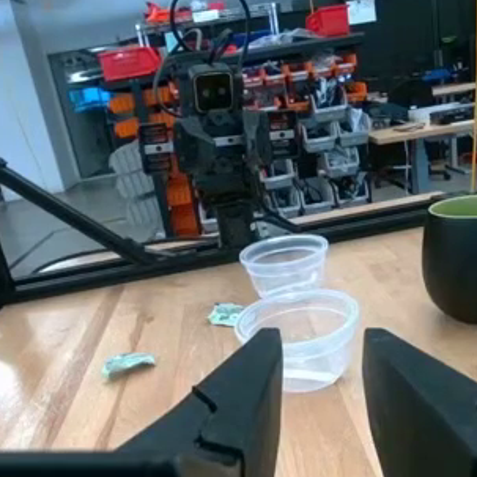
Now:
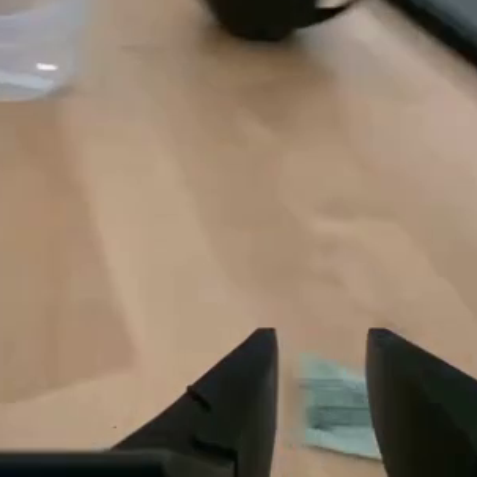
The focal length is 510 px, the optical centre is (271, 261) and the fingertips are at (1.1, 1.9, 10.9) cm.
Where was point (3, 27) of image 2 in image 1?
[313, 346]
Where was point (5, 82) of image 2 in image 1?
[310, 379]
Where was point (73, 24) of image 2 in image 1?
[352, 337]
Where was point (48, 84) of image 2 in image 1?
[334, 377]
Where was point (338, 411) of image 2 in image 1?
out of view
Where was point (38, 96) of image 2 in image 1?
[326, 386]
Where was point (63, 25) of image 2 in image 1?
[347, 339]
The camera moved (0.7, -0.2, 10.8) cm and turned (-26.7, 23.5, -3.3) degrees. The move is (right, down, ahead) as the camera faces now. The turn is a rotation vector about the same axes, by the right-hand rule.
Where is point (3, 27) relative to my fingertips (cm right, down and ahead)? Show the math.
Same point in image 1: (313, 346)
Lens distortion: small
Corrected for the turn = (313, 346) rotated by (26.7, -23.5, 3.3) degrees = (93, 93)
Shift in x = 93 − 3 = 90 px
Pixels from centre = 93 − 271 = -178 px
Depth = (focal length × move right − pixels from centre × move ahead) ÷ shift = (510 × 0.7 − (-178) × 10.8) ÷ 90 = (357 − (-1922.4)) ÷ 90 = 2279.4 ÷ 90 = 25.3 cm
Right of the camera ≈ -13.4 cm
Down from the camera ≈ -11.8 cm
From the fingertips = (right, down, depth) − fingertips = (-13.4, -11.8, 25.3) − (1.1, 1.9, 10.9) = (-14.5, -13.7, 14.4) cm
Between the fingers? no
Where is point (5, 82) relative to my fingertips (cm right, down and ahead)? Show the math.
Same point in image 1: (310, 379)
Lens distortion: small
Corrected for the turn = (310, 379) rotated by (26.7, -23.5, 3.3) degrees = (90, 129)
Shift in x = 90 − 5 = 85 px
Pixels from centre = 90 − 271 = -181 px
Depth = (focal length × move right − pixels from centre × move ahead) ÷ shift = (510 × 0.7 − (-181) × 10.8) ÷ 85 = (357 − (-1954.8)) ÷ 85 = 2311.8 ÷ 85 = 27.2 cm
Right of the camera ≈ -14.3 cm
Down from the camera ≈ -9.7 cm
From the fingertips = (right, down, depth) − fingertips = (-14.3, -9.7, 27.2) − (1.1, 1.9, 10.9) = (-15.4, -11.6, 16.3) cm
Between the fingers? no
